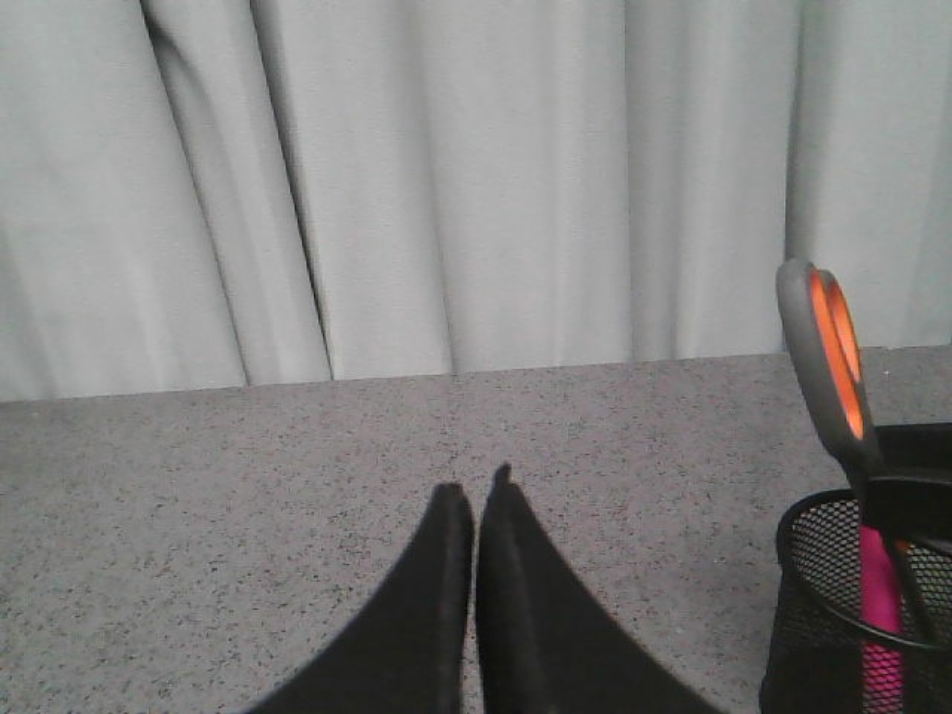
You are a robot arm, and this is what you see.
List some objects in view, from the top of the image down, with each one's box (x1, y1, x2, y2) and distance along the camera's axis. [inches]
- white curtain: [0, 0, 952, 400]; 22.4 in
- black mesh pen holder: [760, 489, 952, 714]; 11.2 in
- pink marker: [860, 525, 903, 714]; 10.7 in

